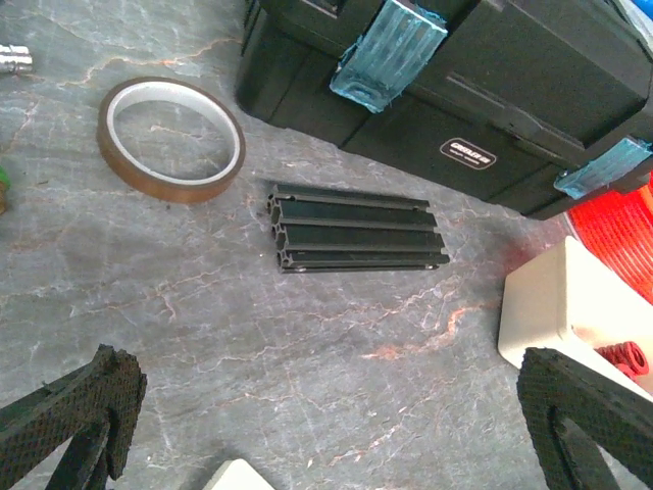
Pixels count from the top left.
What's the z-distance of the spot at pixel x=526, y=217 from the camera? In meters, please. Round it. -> 0.49 meters
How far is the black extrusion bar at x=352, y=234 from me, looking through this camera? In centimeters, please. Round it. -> 30 centimeters
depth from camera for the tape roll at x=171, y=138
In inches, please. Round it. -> 11 inches
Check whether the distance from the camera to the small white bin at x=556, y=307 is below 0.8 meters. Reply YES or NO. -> YES
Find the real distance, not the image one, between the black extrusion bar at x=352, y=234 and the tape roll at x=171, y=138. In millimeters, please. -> 143 millimeters
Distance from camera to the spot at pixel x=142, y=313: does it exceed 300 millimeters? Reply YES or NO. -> NO
